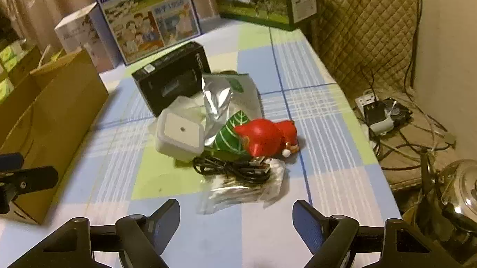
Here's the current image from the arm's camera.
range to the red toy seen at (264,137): 28 cm
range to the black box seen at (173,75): 41 cm
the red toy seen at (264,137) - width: 4 cm
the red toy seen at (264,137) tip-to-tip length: 7 cm
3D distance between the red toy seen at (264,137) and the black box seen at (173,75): 22 cm
